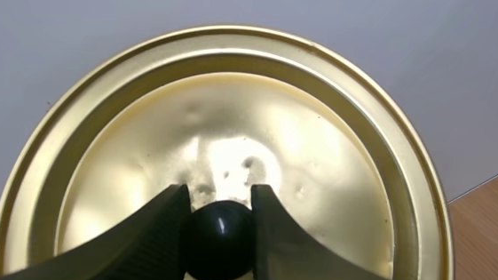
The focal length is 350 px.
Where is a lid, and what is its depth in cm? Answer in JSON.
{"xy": [218, 109], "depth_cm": 14.8}
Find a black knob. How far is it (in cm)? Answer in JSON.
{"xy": [218, 233], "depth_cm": 11.1}
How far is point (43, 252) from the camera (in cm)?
13.1
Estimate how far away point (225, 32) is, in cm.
14.4
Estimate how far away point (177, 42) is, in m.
0.145
